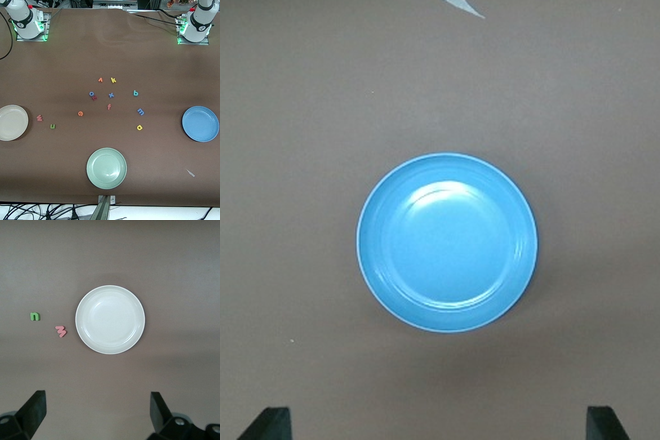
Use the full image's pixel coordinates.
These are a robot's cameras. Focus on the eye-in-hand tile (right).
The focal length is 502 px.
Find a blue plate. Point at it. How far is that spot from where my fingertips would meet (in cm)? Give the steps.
Where the fingertips would meet: pixel (440, 418), depth ≈ 16.4 cm
Blue plate: pixel (449, 243), depth ≈ 56.4 cm
Ahead = object depth - fingertip depth = 56.4 - 16.4 = 40.0 cm
Right of the fingertips ≈ -1.5 cm
Down from the fingertips ≈ -4.6 cm
Distance = √(ahead² + right² + down²) = √(40.0² + (-1.5)² + (-4.6)²) = 40.3 cm
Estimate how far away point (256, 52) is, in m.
0.560
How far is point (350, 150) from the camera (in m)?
0.566
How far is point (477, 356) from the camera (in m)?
0.582
